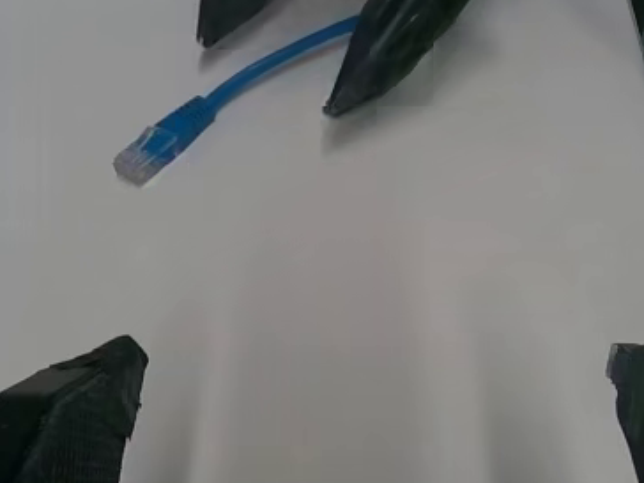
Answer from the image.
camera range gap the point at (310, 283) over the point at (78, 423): 11.9 cm.
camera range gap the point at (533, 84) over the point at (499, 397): 7.4 cm.
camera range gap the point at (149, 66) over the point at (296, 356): 8.9 cm.
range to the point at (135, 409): 10.1 cm.
